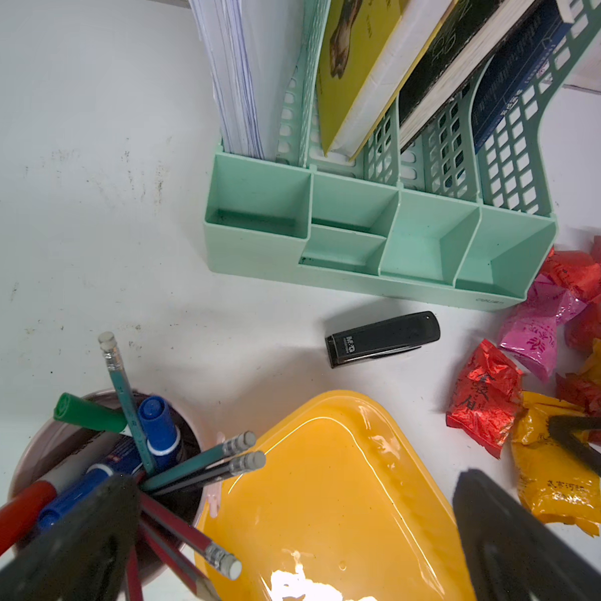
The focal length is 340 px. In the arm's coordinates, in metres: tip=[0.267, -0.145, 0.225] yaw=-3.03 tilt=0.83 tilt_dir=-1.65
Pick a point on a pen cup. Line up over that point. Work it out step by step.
Pen cup: at (59, 436)
Going straight down, the gripper lands at: (270, 463)
Offset right in the image ≈ -0.113 m
Offset up in the image ≈ 0.010 m
Image right, in the arm's axes = (cos(yaw), sin(yaw)) = (cos(-3.03), sin(-3.03)) = (-0.994, -0.111)
Image up, in the arm's axes = (-sin(yaw), cos(yaw)) = (0.111, -0.994)
Move = offset right × image right + offset up × image up = -0.113 × (-0.994, -0.111) + 0.010 × (0.111, -0.994) = (0.113, 0.003) m
Goal = tip + move = (0.267, -0.145) + (0.113, 0.003) = (0.380, -0.142) m
Distance to move = √(0.113² + 0.003²) = 0.113 m
Lined up already (within 0.02 m)? 0.113 ≥ 0.02, so no
